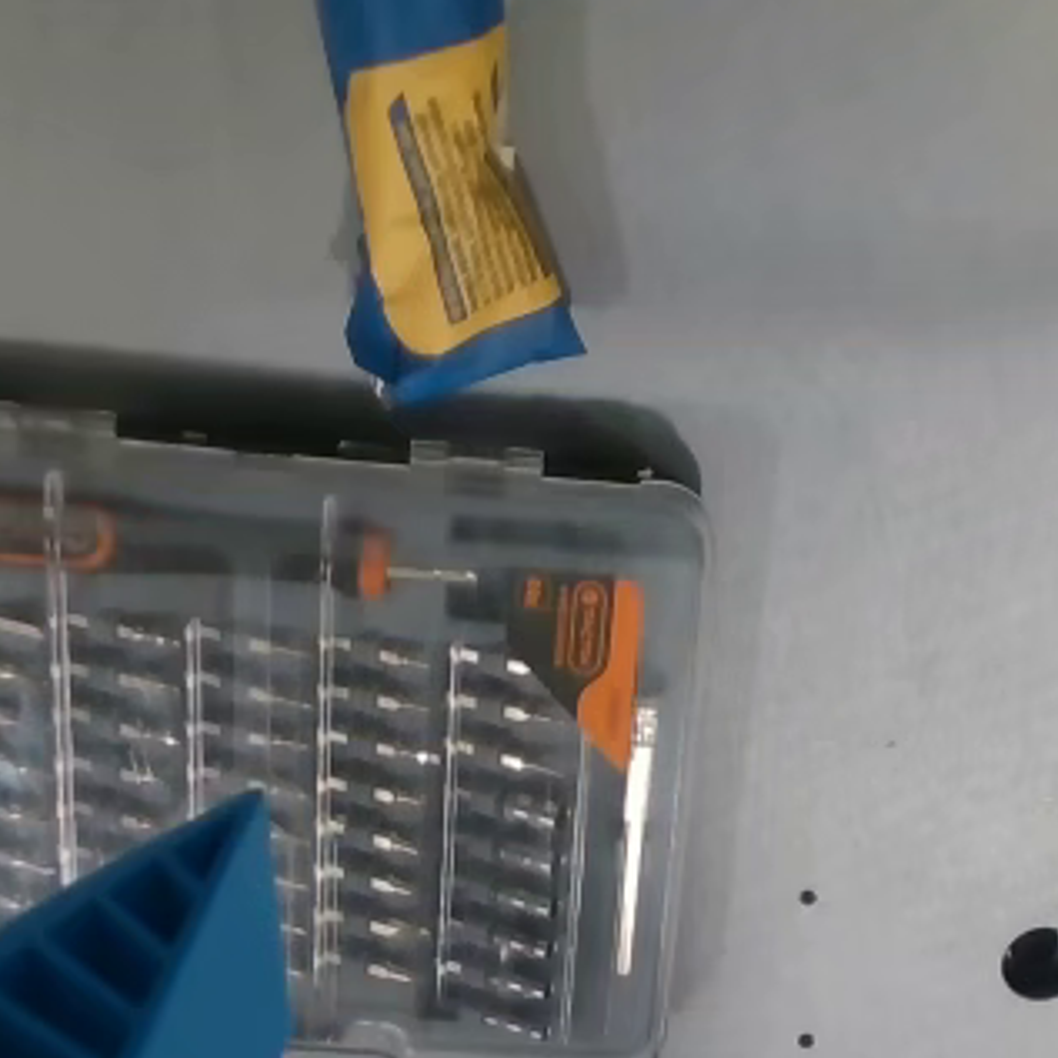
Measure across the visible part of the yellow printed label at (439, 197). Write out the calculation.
Real size ≈ 2.7 cm
Endpoints: (363, 215), (516, 180)
Apparent size = √((516 − 363)² + (215 − 180)²) = 157 px
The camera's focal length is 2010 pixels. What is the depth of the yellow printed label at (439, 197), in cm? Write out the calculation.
Distance = focal length × real size ÷ apparent size = 2010 × 2.7 ÷ 157 = 34.6 cm
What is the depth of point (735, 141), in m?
0.372
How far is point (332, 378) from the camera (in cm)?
38.9
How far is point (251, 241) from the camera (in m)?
0.378
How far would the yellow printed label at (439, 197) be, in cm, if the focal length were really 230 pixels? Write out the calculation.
Distance = focal length × real size ÷ apparent size = 230 × 2.7 ÷ 157 = 4.0 cm
